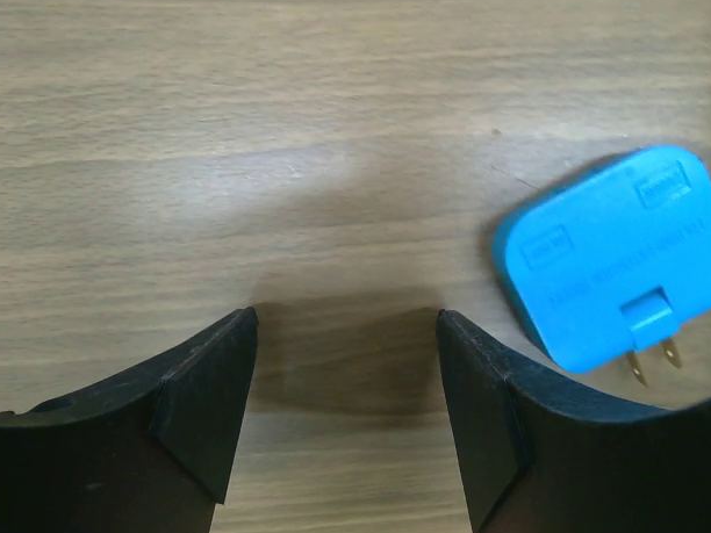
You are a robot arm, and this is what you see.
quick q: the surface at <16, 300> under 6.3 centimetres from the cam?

Nope.

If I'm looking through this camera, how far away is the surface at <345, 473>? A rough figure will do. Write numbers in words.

Sixteen centimetres.

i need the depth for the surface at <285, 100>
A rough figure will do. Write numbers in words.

Fourteen centimetres.

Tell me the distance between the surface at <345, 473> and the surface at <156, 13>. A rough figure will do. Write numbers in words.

Sixteen centimetres.

